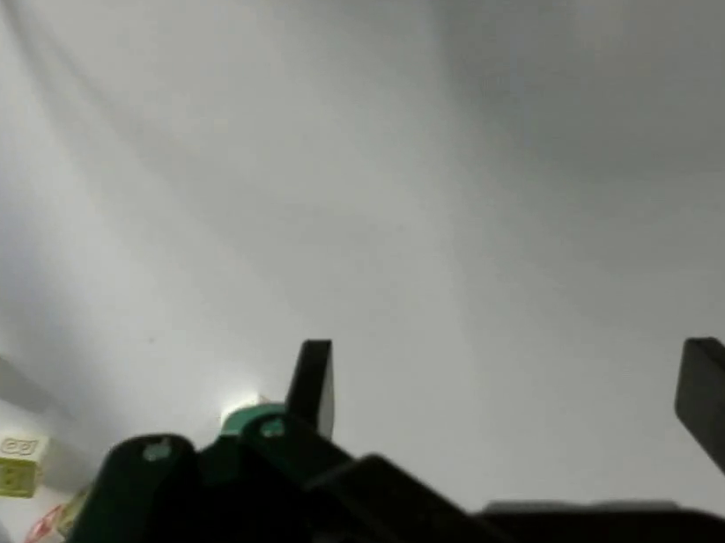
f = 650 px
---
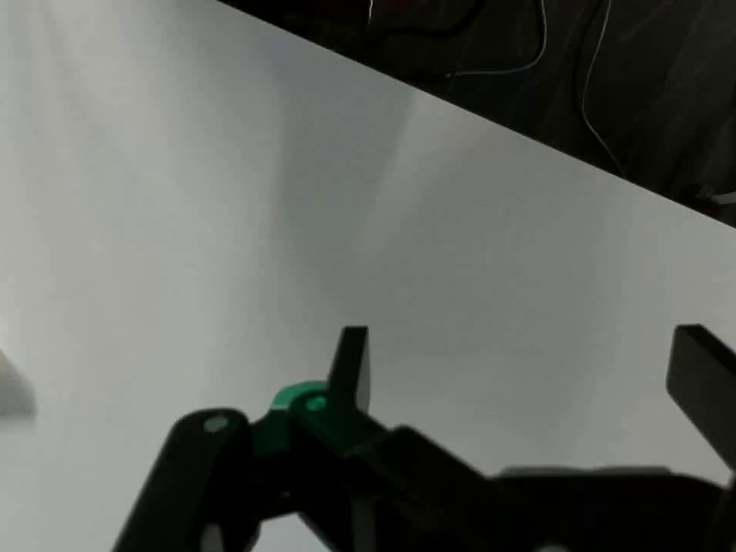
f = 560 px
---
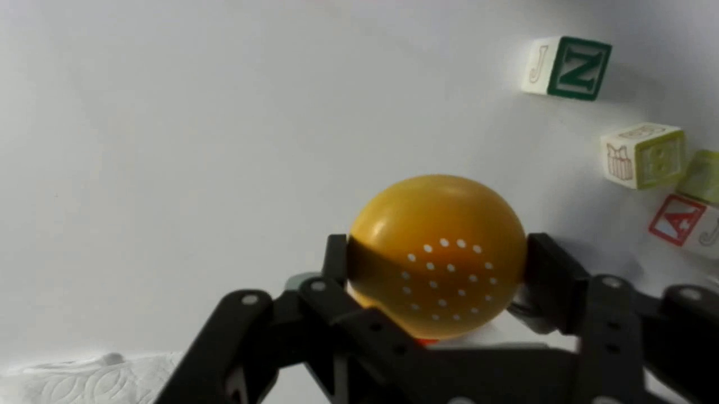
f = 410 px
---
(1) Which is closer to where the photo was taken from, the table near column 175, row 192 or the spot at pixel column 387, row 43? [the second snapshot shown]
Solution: The table near column 175, row 192
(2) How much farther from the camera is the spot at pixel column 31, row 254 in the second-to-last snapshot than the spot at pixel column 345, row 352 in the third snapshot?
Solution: 0.356 metres
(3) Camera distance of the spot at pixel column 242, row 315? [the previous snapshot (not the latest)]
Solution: 0.490 metres
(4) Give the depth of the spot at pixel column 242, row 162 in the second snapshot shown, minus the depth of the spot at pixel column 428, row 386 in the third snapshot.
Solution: 0.373 metres
